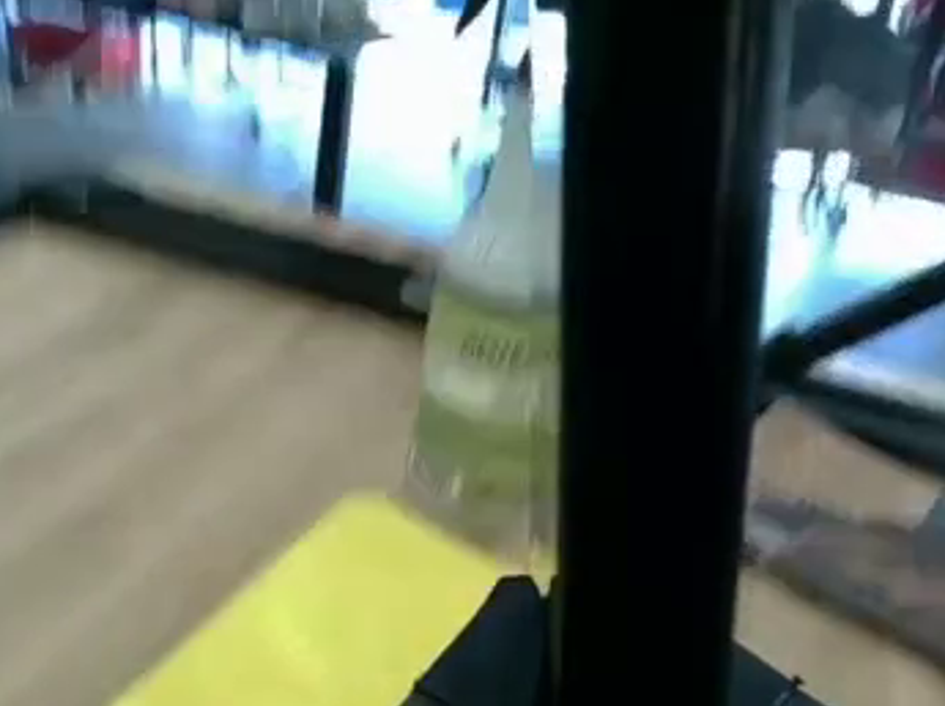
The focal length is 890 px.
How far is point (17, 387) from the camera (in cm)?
44.8
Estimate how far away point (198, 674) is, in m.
0.297
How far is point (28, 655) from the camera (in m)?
0.306
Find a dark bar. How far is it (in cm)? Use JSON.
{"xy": [664, 160], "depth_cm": 5.0}
